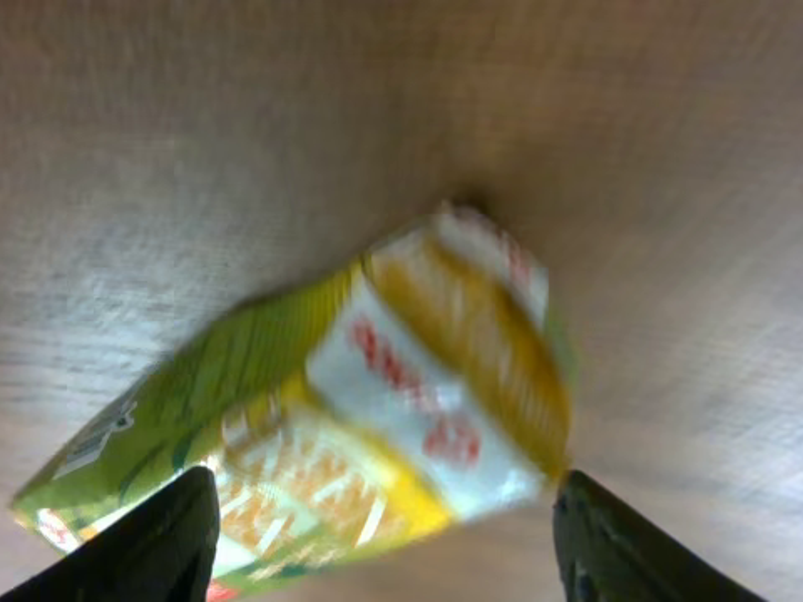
* **side shift to align with the packet at [363, 400]:** Left 0.003 m.
* **camera range to the packet at [363, 400]:** 0.098 m.
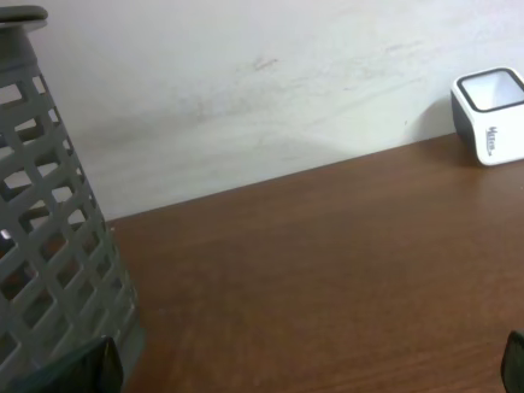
* **side shift to align with the grey perforated plastic basket at [30, 288]:** Left 0.175 m.
* **camera range to the grey perforated plastic basket at [30, 288]:** 0.239 m.
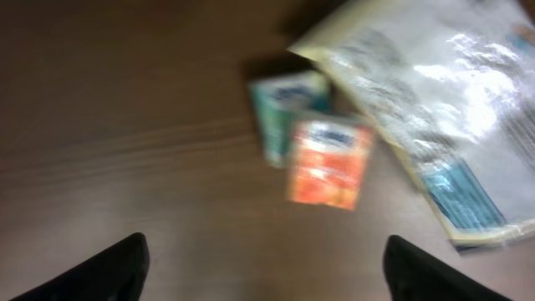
* **side shift to align with the packet at [333, 139]:** Right 0.049 m.
* **camera range to the packet at [333, 139]:** 0.198 m.
